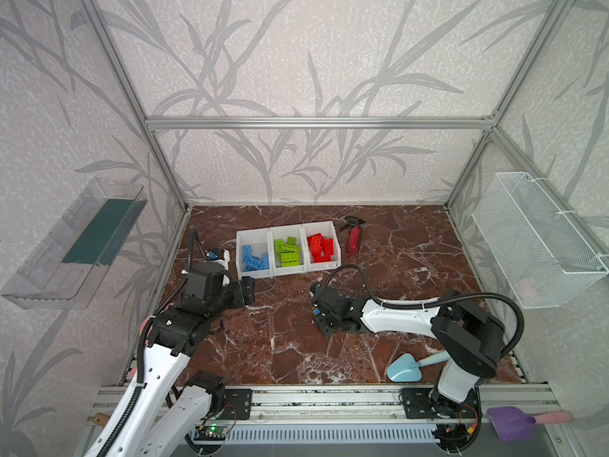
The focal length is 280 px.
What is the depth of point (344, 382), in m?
0.788
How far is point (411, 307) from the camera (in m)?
0.545
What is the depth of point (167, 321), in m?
0.484
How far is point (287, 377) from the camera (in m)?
0.798
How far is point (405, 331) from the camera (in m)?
0.563
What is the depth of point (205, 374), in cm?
68.7
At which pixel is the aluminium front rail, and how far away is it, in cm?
(376, 411), 74.3 cm
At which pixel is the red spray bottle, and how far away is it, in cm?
(354, 235), 107.7 cm
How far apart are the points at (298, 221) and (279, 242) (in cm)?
14.4
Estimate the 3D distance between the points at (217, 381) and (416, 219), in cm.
94.3
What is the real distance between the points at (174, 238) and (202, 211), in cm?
16.2
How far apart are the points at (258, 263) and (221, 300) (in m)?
0.389
